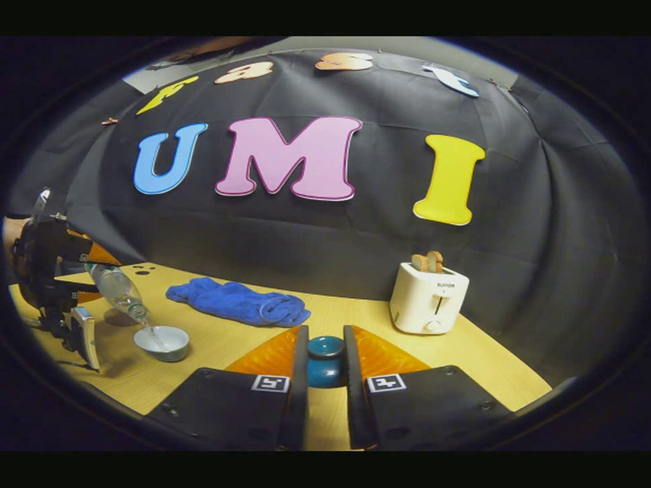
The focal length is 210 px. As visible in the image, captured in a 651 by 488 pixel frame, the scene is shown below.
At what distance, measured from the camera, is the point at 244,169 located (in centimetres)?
47.5

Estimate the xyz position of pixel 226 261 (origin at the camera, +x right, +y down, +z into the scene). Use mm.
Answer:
(-289, 55, 551)

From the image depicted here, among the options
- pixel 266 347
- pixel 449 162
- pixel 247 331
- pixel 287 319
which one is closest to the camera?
pixel 266 347

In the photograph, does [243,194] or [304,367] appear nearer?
[304,367]

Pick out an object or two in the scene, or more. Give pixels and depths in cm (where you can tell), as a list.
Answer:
- bottle (118, 293)
- towel (239, 304): 38.9 cm
- dark blue teacup lid (325, 362): 10.1 cm

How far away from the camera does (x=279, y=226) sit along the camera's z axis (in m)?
0.513

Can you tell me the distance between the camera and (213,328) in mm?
298

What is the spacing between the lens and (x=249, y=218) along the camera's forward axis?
0.512m

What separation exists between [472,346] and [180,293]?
25.88 inches

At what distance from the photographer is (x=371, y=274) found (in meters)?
0.528

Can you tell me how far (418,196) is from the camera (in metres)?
0.466

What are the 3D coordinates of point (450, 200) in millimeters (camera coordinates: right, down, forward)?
(331, -140, 456)

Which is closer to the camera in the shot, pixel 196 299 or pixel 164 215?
pixel 196 299

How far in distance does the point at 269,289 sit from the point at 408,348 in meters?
0.402

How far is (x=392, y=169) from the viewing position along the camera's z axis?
0.458 m

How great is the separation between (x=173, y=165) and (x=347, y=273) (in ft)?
2.262

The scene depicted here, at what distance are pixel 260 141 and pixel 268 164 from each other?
0.085 metres

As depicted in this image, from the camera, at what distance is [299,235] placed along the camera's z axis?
516mm
